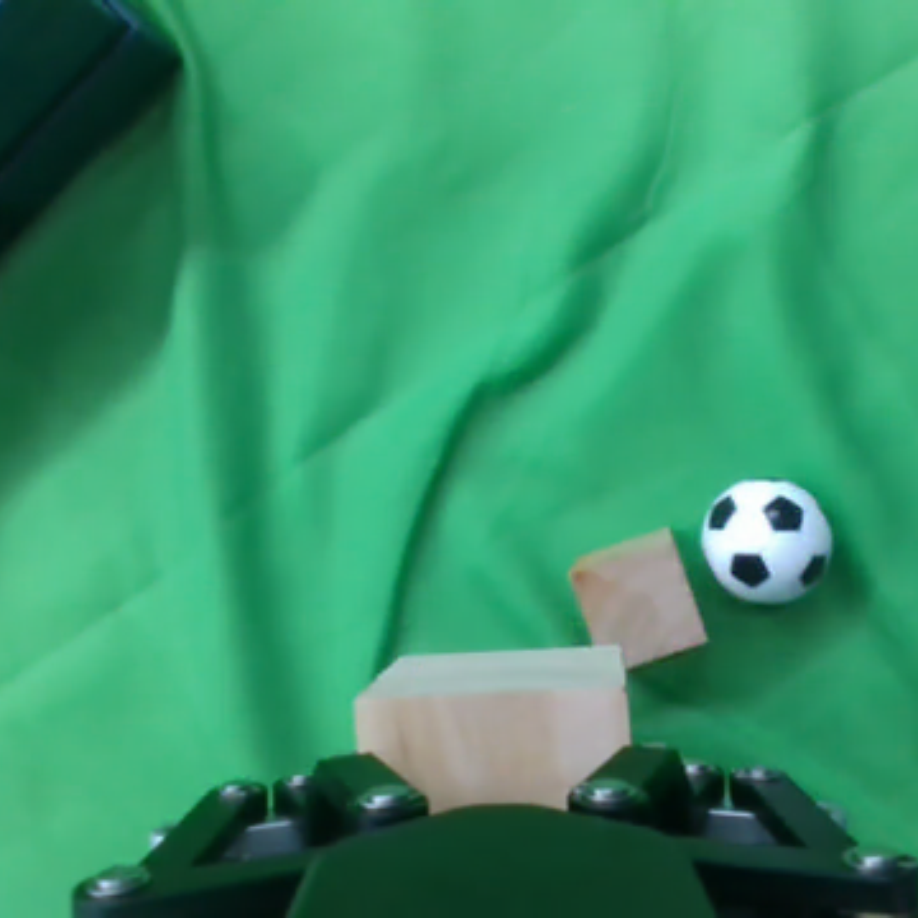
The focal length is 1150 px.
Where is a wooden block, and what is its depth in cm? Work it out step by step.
Position in the image: (631, 587)
Opposite edges: (617, 547), (656, 660)
Span in pixels = √((656 - 617)² + (660 - 547)²) = 120 px
True span ≈ 3.5 cm
Depth = focal length × true span / span in pixels = 1150 × 3.5 / 120 = 33.5 cm
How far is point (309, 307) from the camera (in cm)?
35.7
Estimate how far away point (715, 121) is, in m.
0.34
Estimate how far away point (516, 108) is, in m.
0.35
